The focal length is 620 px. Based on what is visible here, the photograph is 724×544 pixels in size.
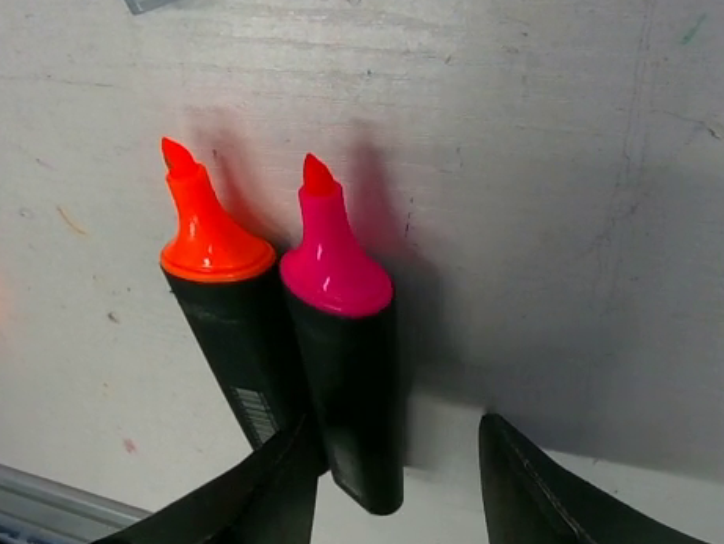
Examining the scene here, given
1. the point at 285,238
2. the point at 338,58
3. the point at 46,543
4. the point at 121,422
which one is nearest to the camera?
the point at 338,58

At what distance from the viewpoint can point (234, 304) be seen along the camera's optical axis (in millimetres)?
131

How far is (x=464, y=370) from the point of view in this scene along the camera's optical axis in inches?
5.41

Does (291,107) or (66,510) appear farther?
(66,510)

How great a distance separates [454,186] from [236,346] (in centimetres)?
6.2

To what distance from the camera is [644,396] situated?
0.121 m

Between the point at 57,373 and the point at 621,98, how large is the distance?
19.9 centimetres

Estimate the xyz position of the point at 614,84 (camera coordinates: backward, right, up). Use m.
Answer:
(-0.091, 0.038, 0.028)

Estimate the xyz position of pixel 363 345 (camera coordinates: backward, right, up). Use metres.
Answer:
(-0.123, 0.000, -0.015)

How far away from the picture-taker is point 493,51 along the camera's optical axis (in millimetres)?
96

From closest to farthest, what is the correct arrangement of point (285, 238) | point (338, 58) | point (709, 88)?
point (709, 88) → point (338, 58) → point (285, 238)

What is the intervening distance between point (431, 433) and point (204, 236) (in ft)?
0.243

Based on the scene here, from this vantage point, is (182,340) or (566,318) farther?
(182,340)

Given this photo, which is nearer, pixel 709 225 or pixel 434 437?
pixel 709 225

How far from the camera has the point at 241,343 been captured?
13.8cm

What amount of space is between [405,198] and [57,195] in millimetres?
94

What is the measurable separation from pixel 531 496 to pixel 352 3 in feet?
0.272

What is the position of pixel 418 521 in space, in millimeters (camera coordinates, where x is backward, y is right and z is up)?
(-181, 17, -75)

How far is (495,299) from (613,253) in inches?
1.00

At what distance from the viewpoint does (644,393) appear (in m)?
0.121

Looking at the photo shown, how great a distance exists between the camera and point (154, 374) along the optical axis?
191 millimetres

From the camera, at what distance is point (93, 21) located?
12.5 cm

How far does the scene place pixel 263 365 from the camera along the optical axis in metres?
0.141
